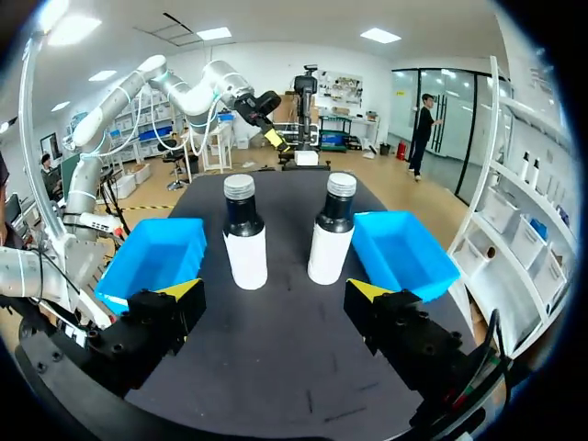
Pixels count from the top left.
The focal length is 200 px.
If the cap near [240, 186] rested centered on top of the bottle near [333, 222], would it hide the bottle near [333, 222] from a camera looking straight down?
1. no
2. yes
1

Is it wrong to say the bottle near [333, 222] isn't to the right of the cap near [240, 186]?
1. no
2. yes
2

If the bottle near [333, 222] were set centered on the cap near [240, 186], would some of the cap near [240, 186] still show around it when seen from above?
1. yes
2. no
2

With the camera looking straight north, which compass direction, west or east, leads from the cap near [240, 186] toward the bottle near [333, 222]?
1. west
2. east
2

